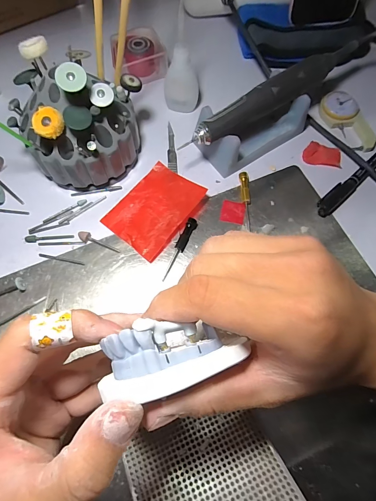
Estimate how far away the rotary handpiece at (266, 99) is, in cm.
27.0
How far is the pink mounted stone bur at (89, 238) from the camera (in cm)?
26.2
